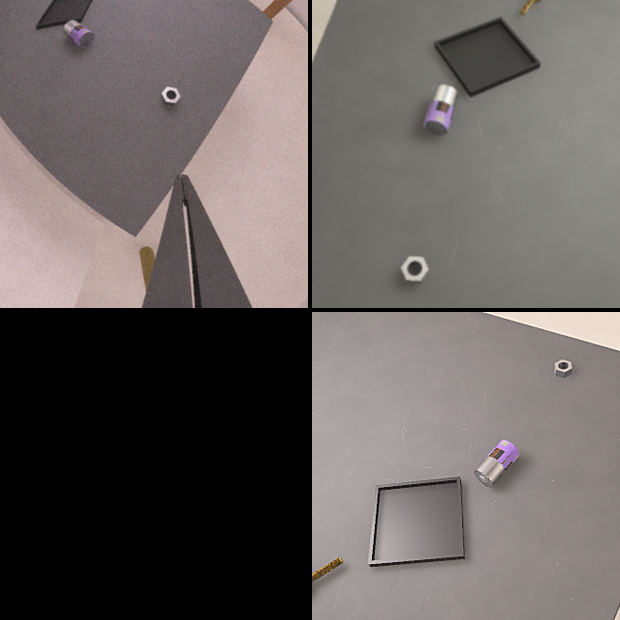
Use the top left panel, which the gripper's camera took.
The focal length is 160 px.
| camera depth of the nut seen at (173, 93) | 24 centimeters |
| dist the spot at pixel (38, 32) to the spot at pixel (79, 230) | 74 centimeters |
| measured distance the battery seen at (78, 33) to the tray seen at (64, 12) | 14 centimeters |
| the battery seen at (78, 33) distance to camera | 20 centimeters |
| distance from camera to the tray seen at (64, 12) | 23 centimeters |
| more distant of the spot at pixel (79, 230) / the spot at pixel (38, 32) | The spot at pixel (79, 230) |
